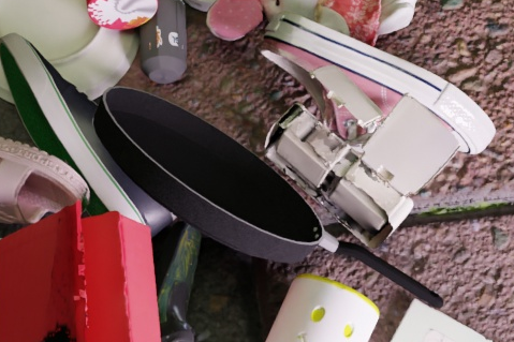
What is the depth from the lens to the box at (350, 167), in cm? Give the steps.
Edges: (309, 74), (436, 175)
Physical size across the line of sight ≈ 14.2 cm
Apparent size = √((436 − 309)² + (175 − 74)²) = 162 px
Focal length ≈ 980 px
Distance from the camera = focal length × physical size / apparent size = 980 × 14.2 / 162 = 85.9 cm
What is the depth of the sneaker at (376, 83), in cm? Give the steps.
Edges: (266, 27), (494, 134)
Physical size across the line of sight ≈ 23.4 cm
Apparent size = √((494 − 266)² + (134 − 27)²) = 252 px
Distance from the camera = focal length × physical size / apparent size = 980 × 23.4 / 252 = 91.0 cm
